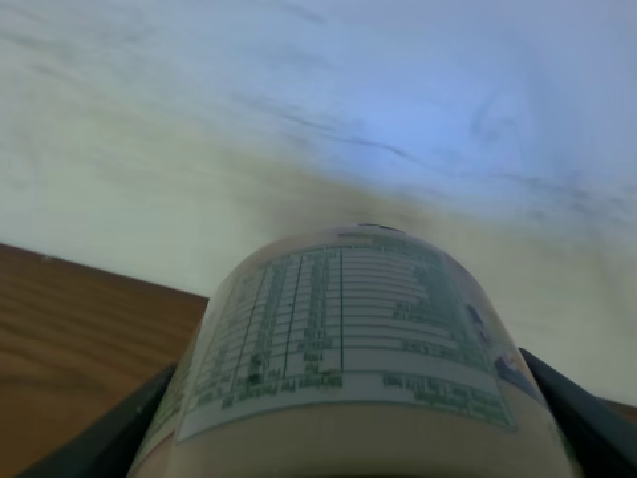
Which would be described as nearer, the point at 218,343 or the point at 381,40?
the point at 218,343

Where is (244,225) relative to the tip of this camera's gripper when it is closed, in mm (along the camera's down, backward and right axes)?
(-42, -129, -42)

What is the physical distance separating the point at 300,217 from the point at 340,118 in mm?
58

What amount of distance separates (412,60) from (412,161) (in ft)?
0.14

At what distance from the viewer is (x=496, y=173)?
0.565 feet

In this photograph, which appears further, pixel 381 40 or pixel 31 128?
pixel 31 128

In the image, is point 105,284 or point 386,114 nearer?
point 386,114

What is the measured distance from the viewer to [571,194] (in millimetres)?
172

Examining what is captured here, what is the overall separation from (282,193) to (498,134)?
9.7 centimetres

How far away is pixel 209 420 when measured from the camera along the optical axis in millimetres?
60

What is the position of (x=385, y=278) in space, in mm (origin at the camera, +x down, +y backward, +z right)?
(7, -77, 12)

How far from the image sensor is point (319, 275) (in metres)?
0.08

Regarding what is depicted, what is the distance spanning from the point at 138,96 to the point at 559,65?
0.16 m

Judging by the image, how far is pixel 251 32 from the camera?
152 mm

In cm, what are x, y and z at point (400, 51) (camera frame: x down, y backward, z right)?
(-6.5, -14.6, 2.8)

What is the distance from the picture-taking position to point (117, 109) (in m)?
0.19

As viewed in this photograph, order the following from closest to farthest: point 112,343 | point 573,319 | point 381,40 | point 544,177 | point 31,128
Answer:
point 381,40
point 544,177
point 31,128
point 573,319
point 112,343

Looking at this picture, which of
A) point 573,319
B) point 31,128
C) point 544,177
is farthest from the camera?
point 573,319

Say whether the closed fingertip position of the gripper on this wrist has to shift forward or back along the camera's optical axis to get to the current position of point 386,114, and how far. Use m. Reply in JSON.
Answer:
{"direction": "forward", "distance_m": 0.069}

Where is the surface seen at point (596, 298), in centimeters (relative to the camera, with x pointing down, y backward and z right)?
(3.0, -21.0, 14.1)

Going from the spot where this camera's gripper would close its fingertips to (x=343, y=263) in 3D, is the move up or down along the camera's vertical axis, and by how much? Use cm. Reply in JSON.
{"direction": "up", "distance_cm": 3.0}

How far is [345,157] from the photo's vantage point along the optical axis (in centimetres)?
18.2

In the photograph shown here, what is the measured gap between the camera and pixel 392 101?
0.524 ft

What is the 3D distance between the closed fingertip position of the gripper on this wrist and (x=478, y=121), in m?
0.12

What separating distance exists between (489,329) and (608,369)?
0.777ft

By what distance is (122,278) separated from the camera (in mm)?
274

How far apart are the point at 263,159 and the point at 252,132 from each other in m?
0.01
